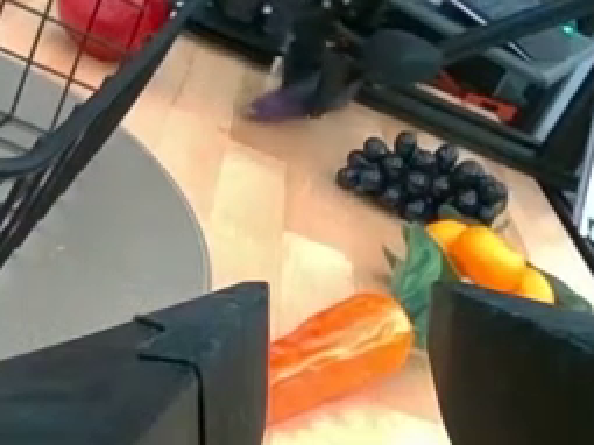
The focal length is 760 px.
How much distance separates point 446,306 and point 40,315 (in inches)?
11.44

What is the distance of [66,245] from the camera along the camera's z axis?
0.400 meters

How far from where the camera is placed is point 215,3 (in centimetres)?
73.4

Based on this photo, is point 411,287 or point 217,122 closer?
point 411,287

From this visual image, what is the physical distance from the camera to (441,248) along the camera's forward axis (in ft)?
1.498

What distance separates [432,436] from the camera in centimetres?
42.5

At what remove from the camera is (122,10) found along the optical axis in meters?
0.555

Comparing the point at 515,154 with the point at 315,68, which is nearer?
the point at 315,68

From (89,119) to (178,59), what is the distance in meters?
0.443

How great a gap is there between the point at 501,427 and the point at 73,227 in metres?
0.358

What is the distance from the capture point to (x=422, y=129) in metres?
0.777

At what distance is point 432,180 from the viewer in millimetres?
583

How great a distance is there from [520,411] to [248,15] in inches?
27.32

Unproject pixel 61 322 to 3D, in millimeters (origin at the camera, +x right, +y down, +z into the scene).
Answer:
(-111, 47, 355)

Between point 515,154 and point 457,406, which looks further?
point 515,154

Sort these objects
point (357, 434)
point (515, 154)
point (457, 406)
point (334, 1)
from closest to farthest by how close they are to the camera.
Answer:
point (457, 406), point (357, 434), point (334, 1), point (515, 154)

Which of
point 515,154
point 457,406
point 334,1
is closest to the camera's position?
point 457,406

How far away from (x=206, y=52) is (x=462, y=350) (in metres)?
0.637

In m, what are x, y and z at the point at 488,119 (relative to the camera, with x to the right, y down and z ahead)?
(0.209, -0.114, 0.830)

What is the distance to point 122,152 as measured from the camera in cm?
48.8

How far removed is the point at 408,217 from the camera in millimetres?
591

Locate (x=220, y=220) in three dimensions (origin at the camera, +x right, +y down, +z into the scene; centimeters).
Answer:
(-4.9, -0.2, 47.8)

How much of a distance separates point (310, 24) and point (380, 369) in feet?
0.920
